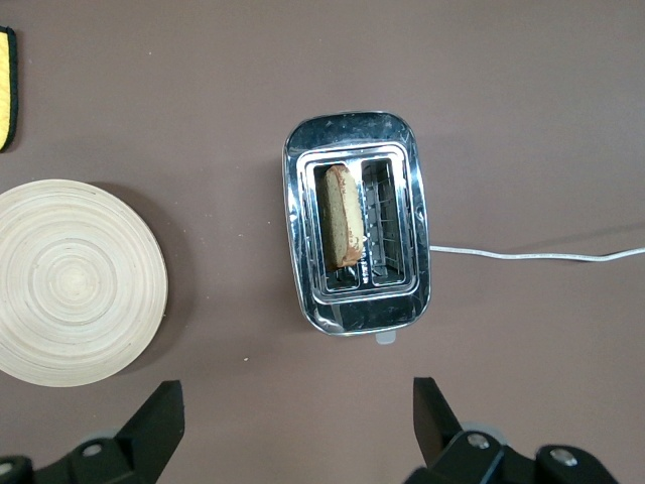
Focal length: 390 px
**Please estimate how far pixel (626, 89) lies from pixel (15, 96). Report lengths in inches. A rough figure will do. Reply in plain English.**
roughly 37 inches

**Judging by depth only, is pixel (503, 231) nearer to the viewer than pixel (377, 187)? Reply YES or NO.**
NO

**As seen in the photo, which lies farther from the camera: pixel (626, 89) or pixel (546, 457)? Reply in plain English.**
Pixel (626, 89) is further.

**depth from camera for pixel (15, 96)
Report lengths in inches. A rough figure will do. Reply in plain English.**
It's roughly 23 inches from the lens.

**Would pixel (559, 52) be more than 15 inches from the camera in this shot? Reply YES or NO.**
YES

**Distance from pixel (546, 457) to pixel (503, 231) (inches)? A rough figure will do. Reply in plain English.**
I get 23 inches.

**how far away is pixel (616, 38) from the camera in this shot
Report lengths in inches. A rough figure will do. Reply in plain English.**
I'd say 24 inches.

